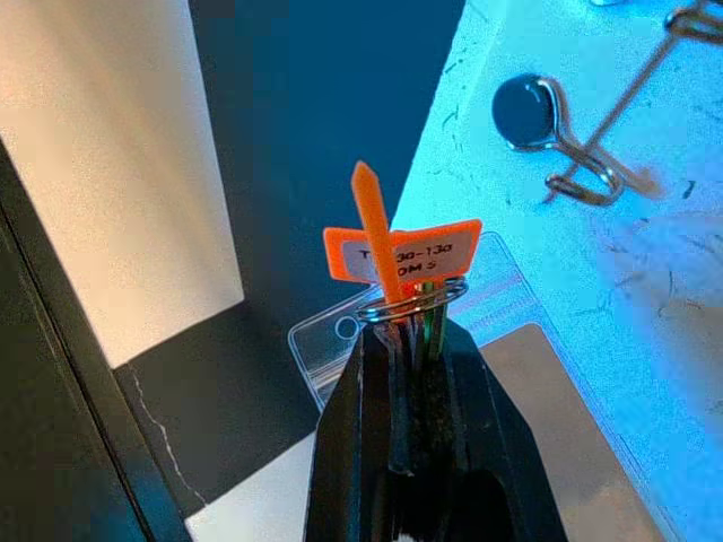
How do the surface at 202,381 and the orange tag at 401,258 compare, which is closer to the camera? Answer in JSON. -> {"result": "orange tag at 401,258"}
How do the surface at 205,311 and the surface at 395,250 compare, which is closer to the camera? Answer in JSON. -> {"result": "surface at 395,250"}
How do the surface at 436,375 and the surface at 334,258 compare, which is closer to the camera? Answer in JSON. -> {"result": "surface at 436,375"}
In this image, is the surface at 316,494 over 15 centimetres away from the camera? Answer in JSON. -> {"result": false}
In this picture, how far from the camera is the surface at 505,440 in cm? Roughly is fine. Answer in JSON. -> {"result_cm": 7}
